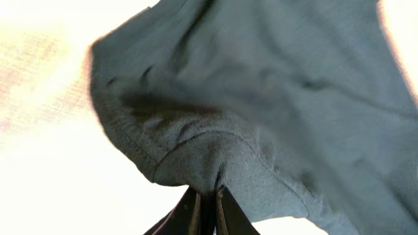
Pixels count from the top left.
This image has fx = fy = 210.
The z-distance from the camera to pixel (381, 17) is 12.2 inches.
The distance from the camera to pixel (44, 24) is 7.2 inches.
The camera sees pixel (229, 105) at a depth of 10.0 inches.
